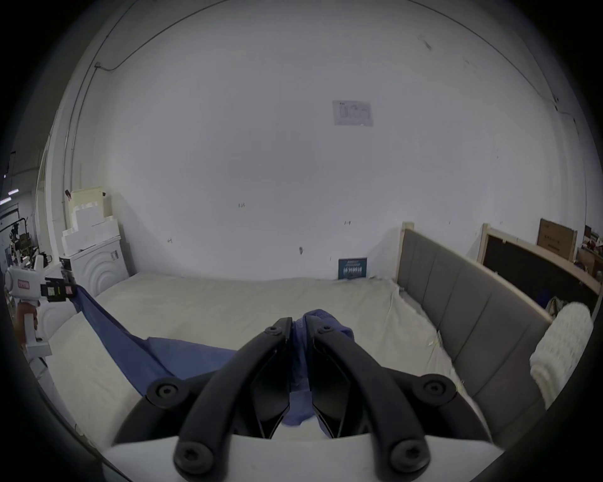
closer: pixel 189,220 or pixel 385,108: Pixel 385,108.
depth of pixel 221,202: 100 cm.
range to pixel 384,100: 76 cm.
pixel 352,281 camera depth: 99 cm.
pixel 239,173 z-depth: 95 cm.
camera depth of pixel 321,238: 102 cm.
